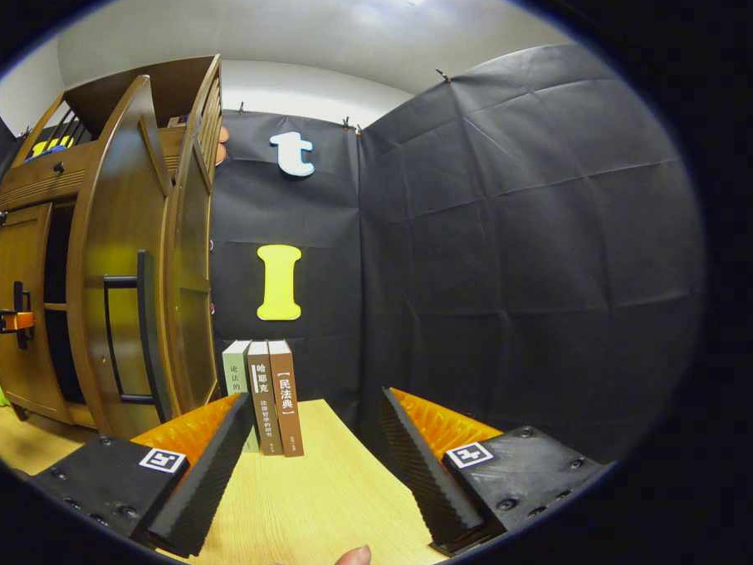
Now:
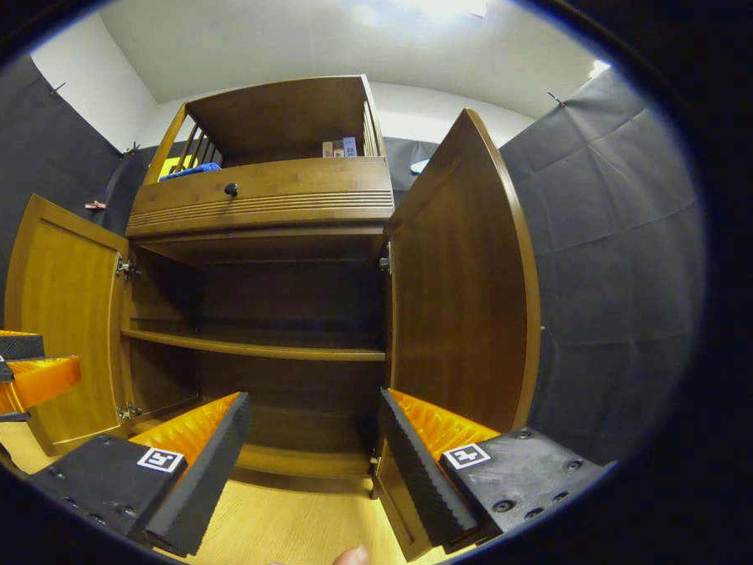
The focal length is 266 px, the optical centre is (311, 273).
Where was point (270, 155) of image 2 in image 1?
hidden
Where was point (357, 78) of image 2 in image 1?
[210, 58]
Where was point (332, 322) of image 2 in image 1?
hidden
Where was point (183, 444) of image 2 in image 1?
on the gripper
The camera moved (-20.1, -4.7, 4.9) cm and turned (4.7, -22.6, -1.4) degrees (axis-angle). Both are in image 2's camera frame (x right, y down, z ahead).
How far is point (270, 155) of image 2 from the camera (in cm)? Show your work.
Same point in image 1: hidden, so can't triangulate
Depth by eye ≈ 94.2 cm
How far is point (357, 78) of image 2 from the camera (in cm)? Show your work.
Same point in image 1: (210, 58)
Lens distortion: too large to triangulate
Depth by eye ≈ 57.6 cm
